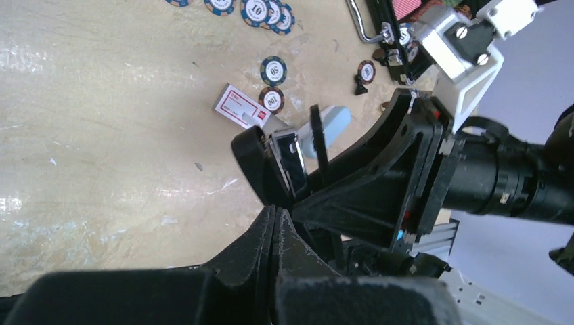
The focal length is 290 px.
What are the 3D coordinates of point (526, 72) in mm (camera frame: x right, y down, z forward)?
(530, -210, 650)

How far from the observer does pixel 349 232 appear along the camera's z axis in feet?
0.73

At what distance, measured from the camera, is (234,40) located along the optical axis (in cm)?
36.0

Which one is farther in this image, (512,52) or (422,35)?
(512,52)

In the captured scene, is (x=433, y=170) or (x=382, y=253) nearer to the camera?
(x=433, y=170)

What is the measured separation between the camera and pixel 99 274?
3.4 cm

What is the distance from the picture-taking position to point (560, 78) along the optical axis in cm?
60.0

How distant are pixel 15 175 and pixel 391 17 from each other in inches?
19.89

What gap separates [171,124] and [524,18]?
32.9cm

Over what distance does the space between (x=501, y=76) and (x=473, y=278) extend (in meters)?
0.51

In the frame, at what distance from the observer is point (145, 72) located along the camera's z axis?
0.32m

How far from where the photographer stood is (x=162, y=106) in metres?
0.33

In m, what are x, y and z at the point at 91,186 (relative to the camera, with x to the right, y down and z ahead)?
(-0.218, 0.023, 0.315)

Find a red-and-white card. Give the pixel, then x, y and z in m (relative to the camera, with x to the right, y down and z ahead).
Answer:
[241,105], at (-0.063, -0.074, 0.367)

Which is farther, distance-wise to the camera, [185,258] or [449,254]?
[449,254]

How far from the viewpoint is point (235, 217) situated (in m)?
0.42

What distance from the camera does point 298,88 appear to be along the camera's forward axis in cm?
42.6

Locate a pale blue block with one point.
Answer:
[326,126]

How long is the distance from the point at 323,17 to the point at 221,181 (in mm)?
276
